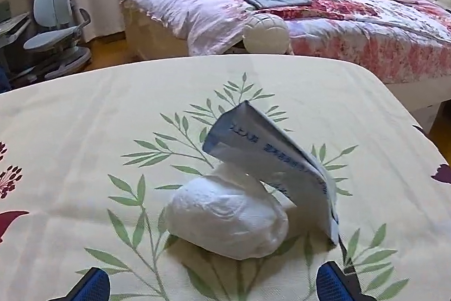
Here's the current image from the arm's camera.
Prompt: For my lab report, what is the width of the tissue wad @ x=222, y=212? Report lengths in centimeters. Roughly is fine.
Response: 5 cm.

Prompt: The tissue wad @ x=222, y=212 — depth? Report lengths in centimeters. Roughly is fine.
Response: 12 cm.

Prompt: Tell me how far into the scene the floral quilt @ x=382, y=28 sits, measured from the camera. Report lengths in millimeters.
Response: 620 mm.

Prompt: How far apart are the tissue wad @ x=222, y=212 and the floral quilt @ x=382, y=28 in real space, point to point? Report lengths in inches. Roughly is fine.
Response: 34 in.

